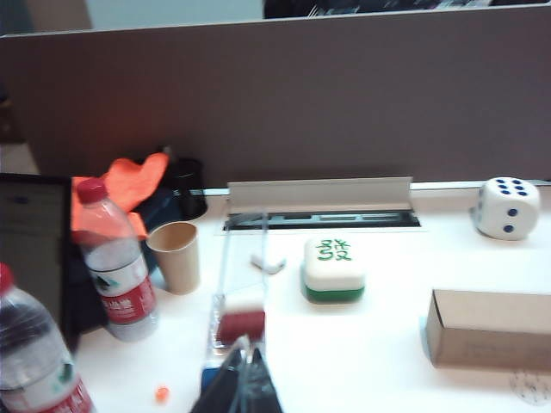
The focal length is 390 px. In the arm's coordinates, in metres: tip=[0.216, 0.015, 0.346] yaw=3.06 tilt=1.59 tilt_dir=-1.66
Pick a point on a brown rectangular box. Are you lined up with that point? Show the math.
Brown rectangular box: at (483, 330)
Where the gripper would land if it went straight down: below the picture
Error right in the picture ~ 0.203 m
Error up in the picture ~ 0.252 m
Picture right, in the arm's axes = (cos(yaw), sin(yaw)) = (cos(3.06), sin(3.06)) = (-0.997, 0.082)
Picture up, in the arm's axes = (-sin(yaw), cos(yaw)) = (-0.082, -0.997)
Move = error right * picture right + error up * picture up = 0.203 * (-0.997, 0.082) + 0.252 * (-0.082, -0.997) = (-0.223, -0.235) m
Target = tip + move = (0.216, 0.015) + (-0.223, -0.235) = (-0.007, -0.220) m
Length of the move = sqrt((-0.223)**2 + (-0.235)**2) = 0.324 m
Lined up (within 0.02 m)? 0.324 >= 0.02, so no
